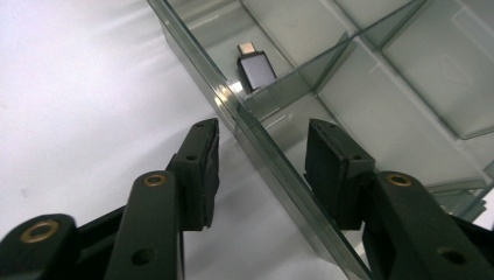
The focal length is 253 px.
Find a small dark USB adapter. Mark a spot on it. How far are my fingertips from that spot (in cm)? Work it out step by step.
Where the fingertips would meet: at (270, 154), depth ≈ 11.2 cm
Small dark USB adapter: at (257, 69), depth ≈ 11.8 cm
Ahead = object depth - fingertip depth = 11.8 - 11.2 = 0.6 cm
Right of the fingertips ≈ -0.6 cm
Down from the fingertips ≈ -3.9 cm
Distance = √(ahead² + right² + down²) = √(0.6² + (-0.6)² + (-3.9)²) = 4.0 cm
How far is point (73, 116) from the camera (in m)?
0.111
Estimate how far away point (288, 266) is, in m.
0.101
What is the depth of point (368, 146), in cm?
11.3
